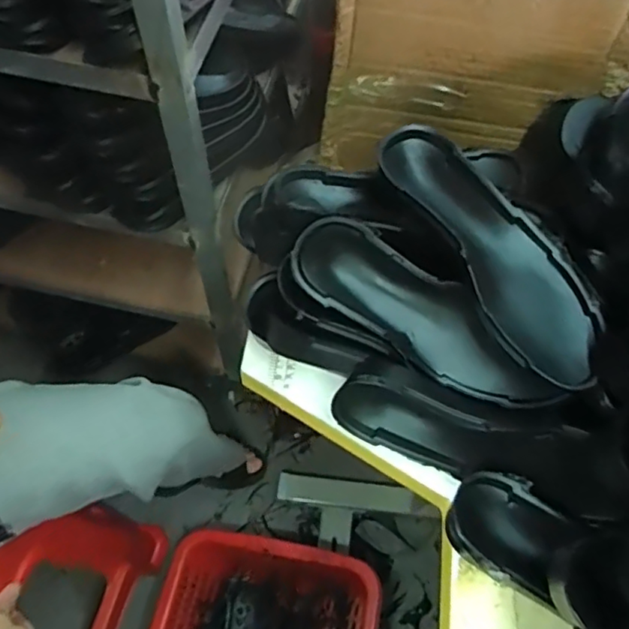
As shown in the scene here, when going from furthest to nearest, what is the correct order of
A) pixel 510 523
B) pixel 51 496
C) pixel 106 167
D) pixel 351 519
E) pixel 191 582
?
pixel 351 519
pixel 191 582
pixel 106 167
pixel 51 496
pixel 510 523

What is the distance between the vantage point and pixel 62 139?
2.234ft

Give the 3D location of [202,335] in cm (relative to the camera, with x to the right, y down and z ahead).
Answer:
(-21.4, 4.2, 113.2)

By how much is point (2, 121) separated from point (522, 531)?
71.0 centimetres

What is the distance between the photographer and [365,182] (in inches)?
21.78

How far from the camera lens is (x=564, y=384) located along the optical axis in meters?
0.452

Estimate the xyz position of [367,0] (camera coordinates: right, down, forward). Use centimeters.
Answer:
(4.8, -28.3, 53.8)

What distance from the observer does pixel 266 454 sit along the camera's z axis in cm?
121.6

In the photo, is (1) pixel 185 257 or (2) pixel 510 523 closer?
(2) pixel 510 523

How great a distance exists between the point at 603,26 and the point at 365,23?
8.28 inches

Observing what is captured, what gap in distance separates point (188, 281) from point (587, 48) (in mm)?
685

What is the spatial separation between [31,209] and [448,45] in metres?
0.566

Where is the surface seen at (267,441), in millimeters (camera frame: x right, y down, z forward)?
(-98, 268, 1230)

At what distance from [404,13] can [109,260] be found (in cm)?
66.9

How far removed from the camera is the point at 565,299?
48.5 cm

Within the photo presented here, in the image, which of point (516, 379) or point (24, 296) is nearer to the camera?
point (516, 379)

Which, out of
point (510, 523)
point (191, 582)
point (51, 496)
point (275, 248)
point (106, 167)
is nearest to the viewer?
point (510, 523)

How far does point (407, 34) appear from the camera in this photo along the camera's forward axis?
1.831 feet

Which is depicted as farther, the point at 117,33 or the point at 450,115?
the point at 450,115

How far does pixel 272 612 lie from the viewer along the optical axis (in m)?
1.043

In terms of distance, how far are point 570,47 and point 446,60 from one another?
0.112m

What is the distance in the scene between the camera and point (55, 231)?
1.026 m

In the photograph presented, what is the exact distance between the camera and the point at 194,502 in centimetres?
116.1
